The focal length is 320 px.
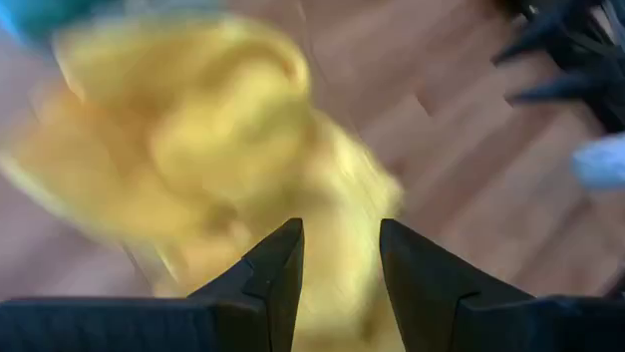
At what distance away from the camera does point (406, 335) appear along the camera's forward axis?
3.28 inches

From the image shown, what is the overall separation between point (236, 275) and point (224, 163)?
0.150 metres

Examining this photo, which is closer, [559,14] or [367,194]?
[367,194]

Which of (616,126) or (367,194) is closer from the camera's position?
(367,194)

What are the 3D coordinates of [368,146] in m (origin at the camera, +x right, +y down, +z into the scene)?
(0.057, -0.030, 0.330)

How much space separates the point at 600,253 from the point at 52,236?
0.569m

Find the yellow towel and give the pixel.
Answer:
(215, 127)

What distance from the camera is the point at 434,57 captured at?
1.198ft

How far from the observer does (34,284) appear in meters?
0.246

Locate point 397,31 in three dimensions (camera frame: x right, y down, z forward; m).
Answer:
(0.095, -0.161, 0.359)

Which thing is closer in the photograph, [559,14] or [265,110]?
[265,110]

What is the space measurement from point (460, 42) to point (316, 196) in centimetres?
28.8

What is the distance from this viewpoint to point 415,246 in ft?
0.266

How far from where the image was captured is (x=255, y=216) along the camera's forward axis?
0.706 ft

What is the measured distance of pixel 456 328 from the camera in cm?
5.9

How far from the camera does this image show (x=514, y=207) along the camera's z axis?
1.179ft

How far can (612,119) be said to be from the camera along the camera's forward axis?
1.311ft

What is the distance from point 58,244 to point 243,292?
27.2 centimetres
